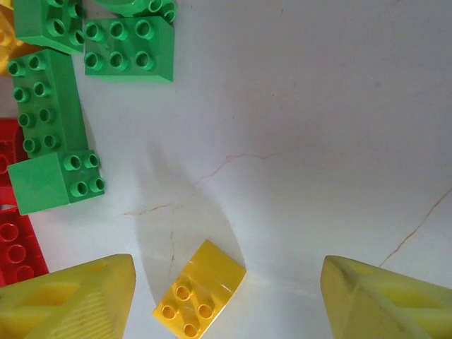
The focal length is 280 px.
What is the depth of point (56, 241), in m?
0.203
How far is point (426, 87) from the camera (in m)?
0.138
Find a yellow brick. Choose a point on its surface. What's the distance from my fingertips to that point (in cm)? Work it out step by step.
Where the fingertips would meet: pixel (228, 268), depth ≈ 9.4 cm
Yellow brick: pixel (200, 289), depth ≈ 15.8 cm
Forward = object depth - fingertip depth = 15.8 - 9.4 = 6.4 cm
Right of the fingertips ≈ -1.5 cm
Down from the fingertips ≈ 3.5 cm
Total distance = √(forward² + right² + down²) = √(6.4² + (-1.5)² + 3.5²) = 7.4 cm
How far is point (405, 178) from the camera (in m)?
0.144
